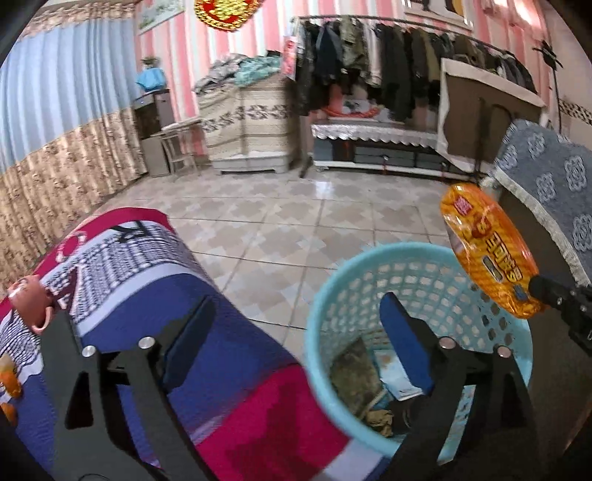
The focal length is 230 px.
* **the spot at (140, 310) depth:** 0.19 m.
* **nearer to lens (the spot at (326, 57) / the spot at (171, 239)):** The spot at (171, 239).
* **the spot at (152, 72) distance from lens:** 1.66 m.
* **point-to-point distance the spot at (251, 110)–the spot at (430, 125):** 1.53 m.
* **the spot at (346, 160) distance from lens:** 1.73 m.
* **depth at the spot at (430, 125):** 1.61 m.
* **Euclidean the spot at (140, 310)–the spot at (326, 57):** 1.67 m.
